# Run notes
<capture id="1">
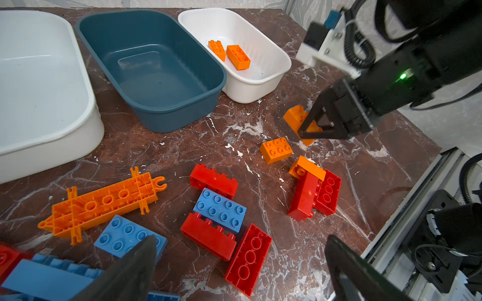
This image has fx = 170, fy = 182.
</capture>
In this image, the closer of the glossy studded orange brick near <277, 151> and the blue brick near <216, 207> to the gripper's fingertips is the blue brick.
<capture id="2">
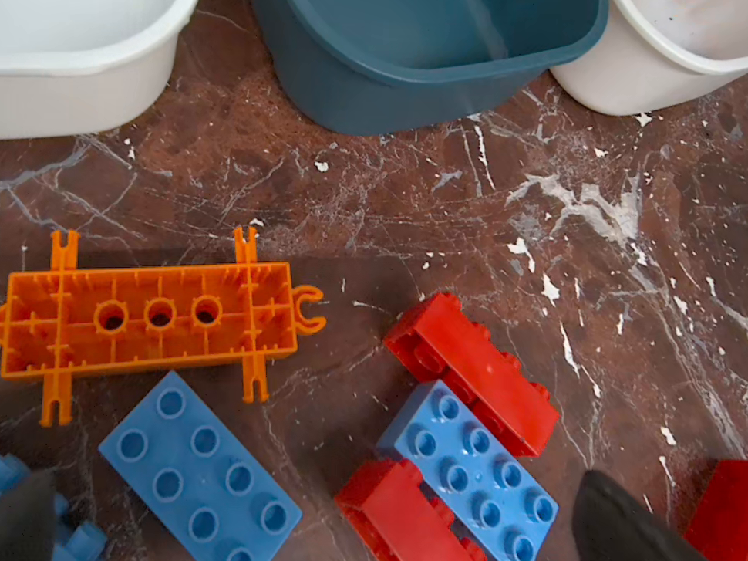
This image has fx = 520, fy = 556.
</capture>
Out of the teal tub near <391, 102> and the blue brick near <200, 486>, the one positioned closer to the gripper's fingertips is the blue brick.
